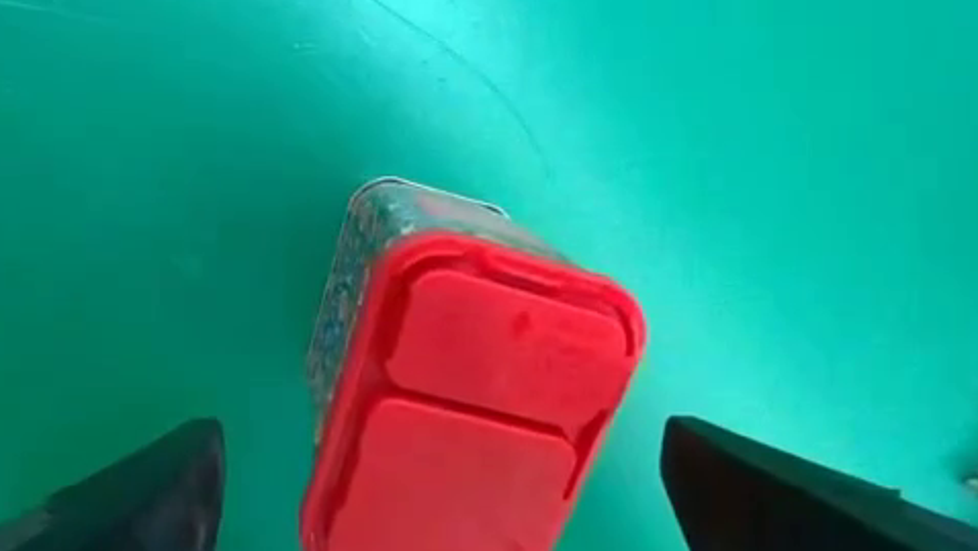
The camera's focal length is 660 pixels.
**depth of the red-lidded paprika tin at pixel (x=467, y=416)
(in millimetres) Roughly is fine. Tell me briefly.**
That's 114 mm.

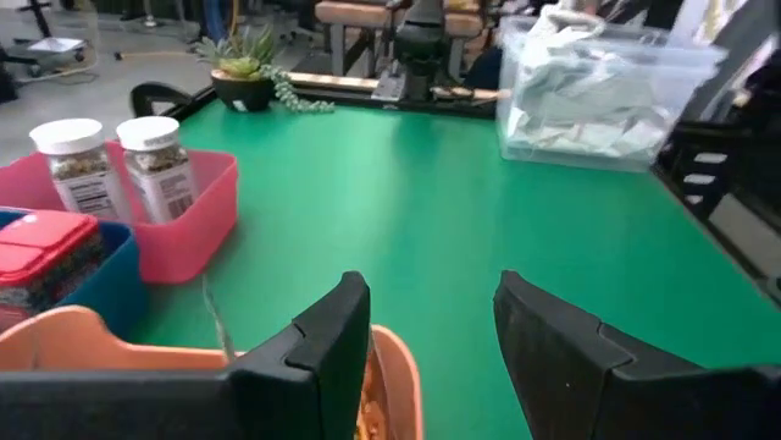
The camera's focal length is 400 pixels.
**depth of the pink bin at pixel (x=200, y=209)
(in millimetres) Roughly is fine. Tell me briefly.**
That's 339 mm.

